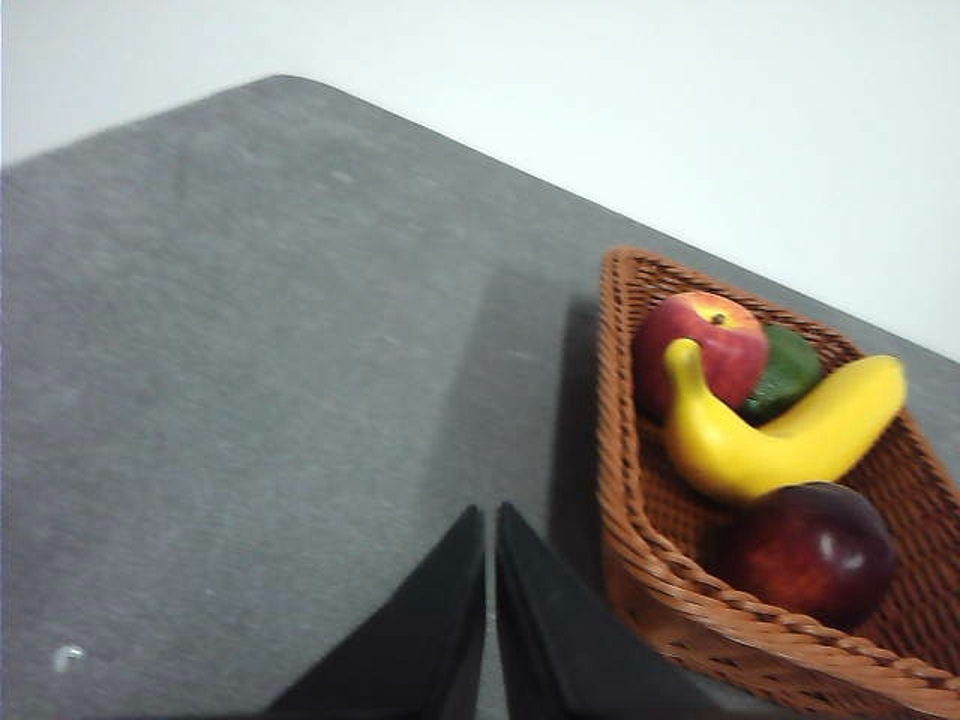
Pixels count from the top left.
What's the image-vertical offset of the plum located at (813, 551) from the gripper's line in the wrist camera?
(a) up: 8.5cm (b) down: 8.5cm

b

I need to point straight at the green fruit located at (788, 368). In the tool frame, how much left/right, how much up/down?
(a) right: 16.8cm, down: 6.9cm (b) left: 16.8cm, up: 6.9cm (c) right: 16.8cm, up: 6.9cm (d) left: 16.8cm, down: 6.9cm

a

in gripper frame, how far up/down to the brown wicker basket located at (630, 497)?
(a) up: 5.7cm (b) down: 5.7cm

b

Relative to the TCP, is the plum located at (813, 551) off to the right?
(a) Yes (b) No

a

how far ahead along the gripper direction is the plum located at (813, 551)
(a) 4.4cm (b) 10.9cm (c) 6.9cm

b

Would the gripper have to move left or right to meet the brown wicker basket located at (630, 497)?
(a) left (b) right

b

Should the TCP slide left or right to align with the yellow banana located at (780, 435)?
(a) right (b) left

a

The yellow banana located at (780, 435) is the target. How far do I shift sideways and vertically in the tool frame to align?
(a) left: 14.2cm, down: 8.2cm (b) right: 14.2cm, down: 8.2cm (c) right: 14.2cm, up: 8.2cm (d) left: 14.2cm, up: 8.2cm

b

